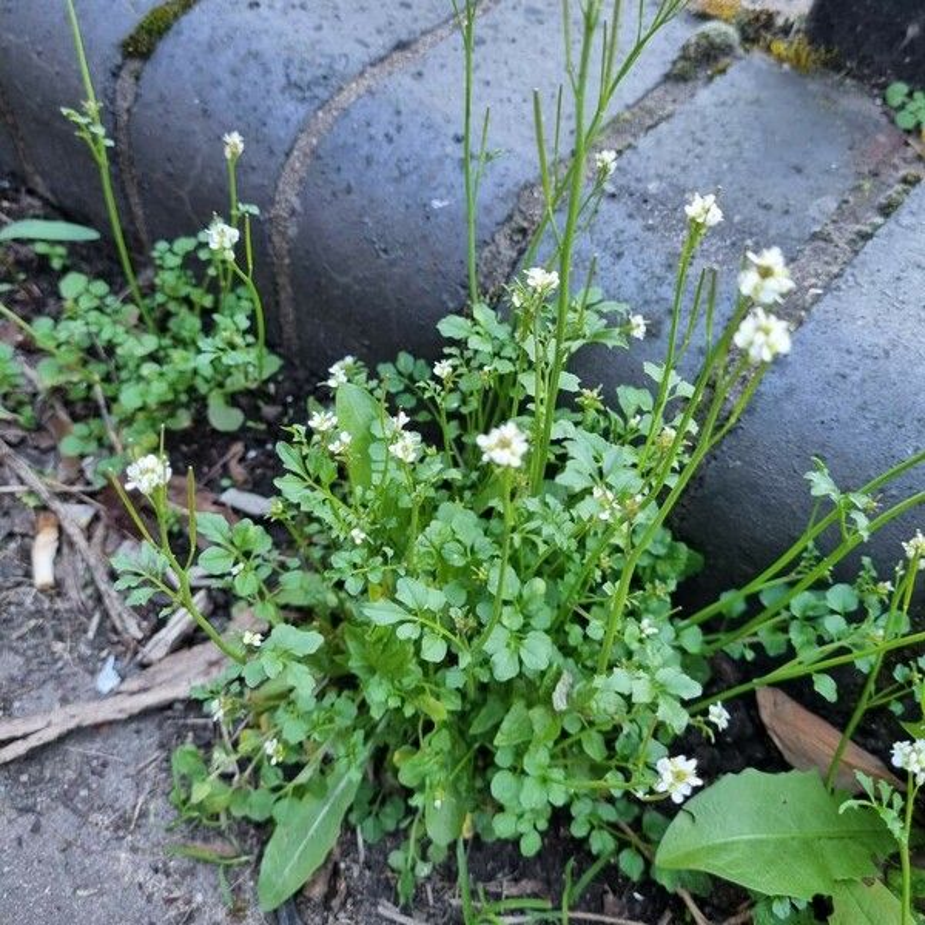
**Question:** Can I get the width of the wood chip seen at (x=814, y=742)?
**Answer:** 21mm

**Question:** What's the grasp width for the elongated green leaf seen at (x=776, y=834)?
**Answer:** 42mm

